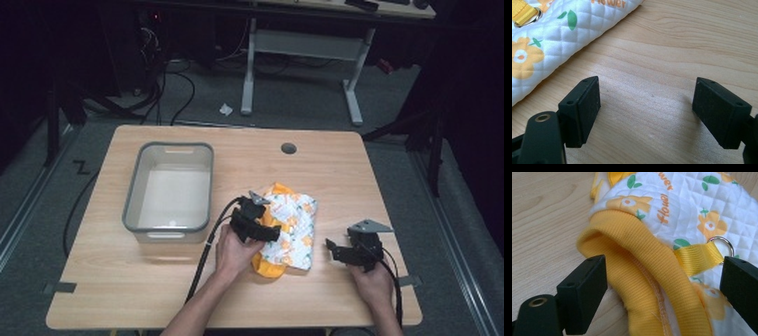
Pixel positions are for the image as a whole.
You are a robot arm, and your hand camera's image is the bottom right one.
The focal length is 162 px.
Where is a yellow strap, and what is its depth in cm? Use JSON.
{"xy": [696, 256], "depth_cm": 10.8}
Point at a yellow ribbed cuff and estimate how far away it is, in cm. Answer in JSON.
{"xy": [646, 275], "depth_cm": 11.2}
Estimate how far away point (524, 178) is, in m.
0.16
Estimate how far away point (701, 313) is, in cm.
8.5
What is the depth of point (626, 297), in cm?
10.9
